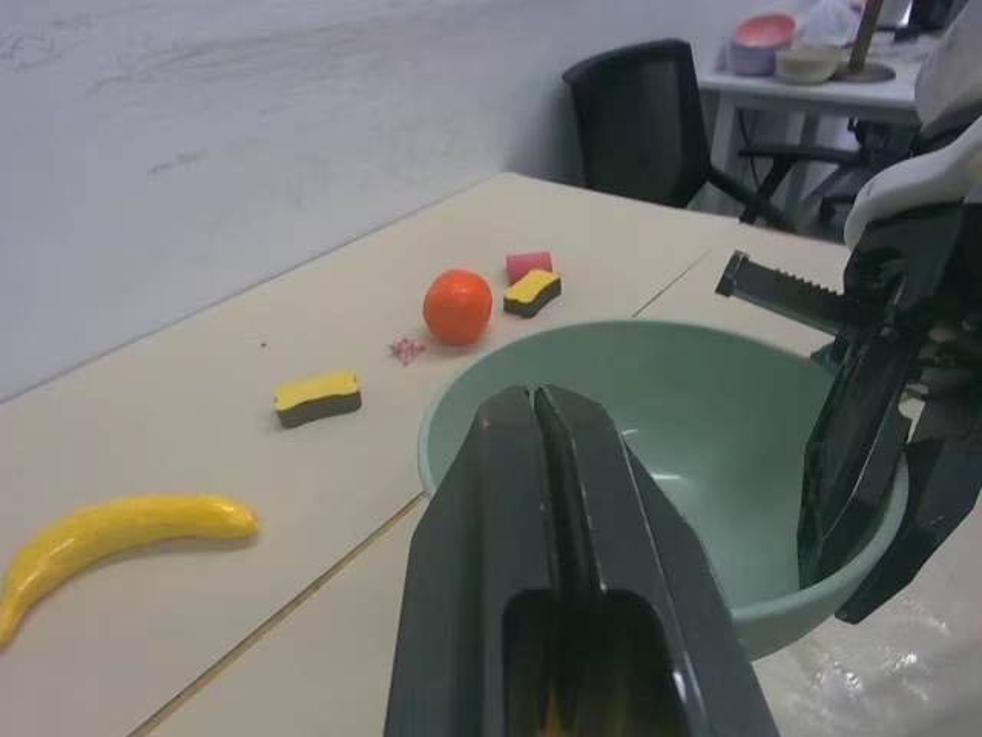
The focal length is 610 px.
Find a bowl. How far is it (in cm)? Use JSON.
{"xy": [800, 65], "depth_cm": 118.0}
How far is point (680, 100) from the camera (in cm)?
110.3
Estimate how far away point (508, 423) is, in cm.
7.6
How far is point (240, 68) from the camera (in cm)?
60.0
